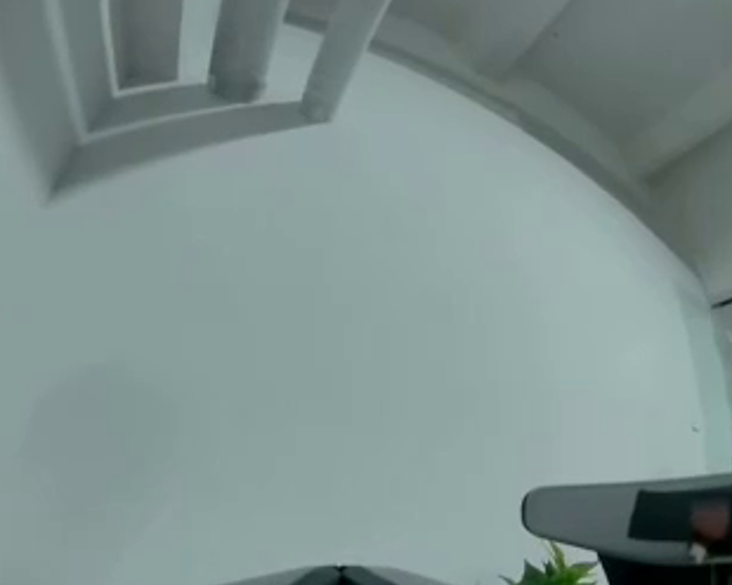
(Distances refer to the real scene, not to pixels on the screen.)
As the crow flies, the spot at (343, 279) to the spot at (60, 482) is 60.1 cm.
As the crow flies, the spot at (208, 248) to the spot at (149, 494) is 43.1 cm.
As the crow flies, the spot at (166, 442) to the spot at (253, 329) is 23.6 cm.
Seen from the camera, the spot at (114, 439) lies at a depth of 41.5 cm.
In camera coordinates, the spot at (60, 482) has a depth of 35.1 cm.
